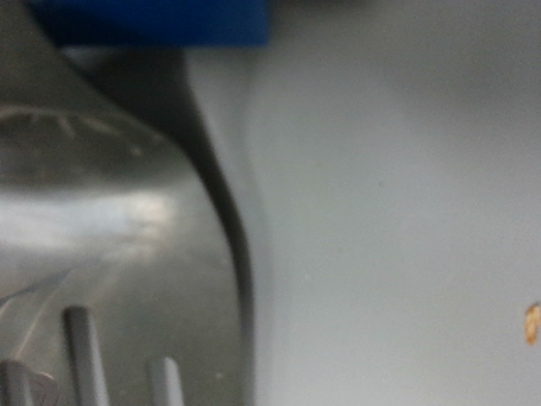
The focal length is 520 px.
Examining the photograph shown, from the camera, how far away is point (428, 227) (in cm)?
7.0

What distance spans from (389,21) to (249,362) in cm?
5.1

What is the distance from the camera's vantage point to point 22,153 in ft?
0.23

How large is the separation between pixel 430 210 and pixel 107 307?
48 mm

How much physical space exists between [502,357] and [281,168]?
43mm

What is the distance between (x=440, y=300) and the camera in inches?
2.87

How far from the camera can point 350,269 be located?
2.83 inches

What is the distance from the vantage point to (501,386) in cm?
7.7

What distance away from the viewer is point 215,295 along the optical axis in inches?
2.99

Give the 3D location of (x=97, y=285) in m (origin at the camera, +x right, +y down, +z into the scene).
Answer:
(-0.026, 0.012, 0.076)

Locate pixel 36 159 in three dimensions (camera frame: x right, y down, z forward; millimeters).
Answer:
(-32, -5, 69)

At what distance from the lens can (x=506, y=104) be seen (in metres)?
0.07

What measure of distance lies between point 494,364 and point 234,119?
0.169 ft

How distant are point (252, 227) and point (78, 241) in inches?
0.98

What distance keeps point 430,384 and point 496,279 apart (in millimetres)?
19

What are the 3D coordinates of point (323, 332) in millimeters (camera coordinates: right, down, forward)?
(7, 19, 75)

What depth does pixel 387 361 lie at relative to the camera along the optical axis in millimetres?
76

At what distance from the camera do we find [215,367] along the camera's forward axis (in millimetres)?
79
